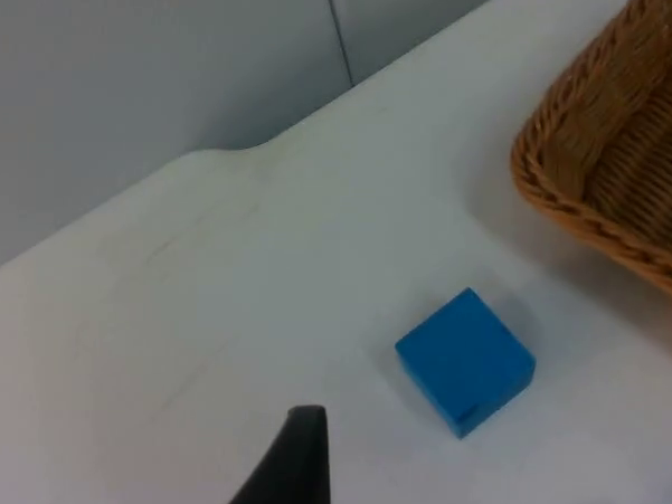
Let me know the depth of the blue cube at <465, 363>. (in inches)
Answer: 12.6
Compute the norm of the vector from the blue cube at <465, 363> to pixel <158, 37>. (in inches)
Answer: 9.9
Find the real distance, not the image one, between pixel <340, 54> and pixel <353, 215>. (in inches)
Answer: 5.3
How far does the camera sit from pixel <435, 34> in inches?
Answer: 20.7
What distance separates pixel <343, 107> from the camera in inches?
Answer: 18.5
What distance separates pixel <435, 34> from pixel <424, 168> in inches?
Answer: 5.8
Where along the depth axis is pixel <158, 37>, counting from the camera in inches?
Answer: 15.7
Estimate the distance from the camera to pixel <353, 215>. (in inches)
Answer: 16.9
